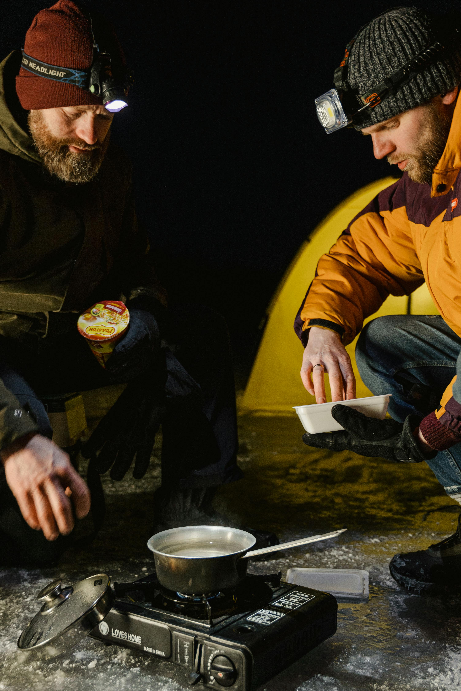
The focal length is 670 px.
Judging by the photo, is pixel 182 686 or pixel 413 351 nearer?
pixel 182 686

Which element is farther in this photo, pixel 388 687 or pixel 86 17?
pixel 86 17

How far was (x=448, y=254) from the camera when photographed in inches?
63.2

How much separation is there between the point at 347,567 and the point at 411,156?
1.11 m

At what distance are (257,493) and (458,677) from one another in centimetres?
123

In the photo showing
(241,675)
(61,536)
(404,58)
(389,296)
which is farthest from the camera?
(389,296)

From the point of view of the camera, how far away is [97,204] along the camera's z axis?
2100mm

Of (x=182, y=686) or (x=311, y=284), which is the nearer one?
(x=182, y=686)

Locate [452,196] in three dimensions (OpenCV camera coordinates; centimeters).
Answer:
(55, -37, 161)

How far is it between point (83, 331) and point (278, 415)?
2.00m

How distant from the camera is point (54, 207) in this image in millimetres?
1953

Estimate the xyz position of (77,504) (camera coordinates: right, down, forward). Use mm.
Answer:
(-303, 315, 1352)

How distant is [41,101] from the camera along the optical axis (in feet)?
6.14

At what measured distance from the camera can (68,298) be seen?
6.72 feet

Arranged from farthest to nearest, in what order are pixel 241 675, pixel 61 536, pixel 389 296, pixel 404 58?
pixel 389 296, pixel 61 536, pixel 404 58, pixel 241 675

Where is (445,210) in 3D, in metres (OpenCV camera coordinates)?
(0.53, -0.33, 1.61)

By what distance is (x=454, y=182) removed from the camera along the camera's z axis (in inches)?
64.0

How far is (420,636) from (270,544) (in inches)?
22.4

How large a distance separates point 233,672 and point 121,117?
424 cm

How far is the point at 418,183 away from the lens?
1.82 metres

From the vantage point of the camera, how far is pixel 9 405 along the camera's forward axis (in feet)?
4.74

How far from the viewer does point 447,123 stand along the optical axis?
1656 mm

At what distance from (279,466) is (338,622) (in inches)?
50.7
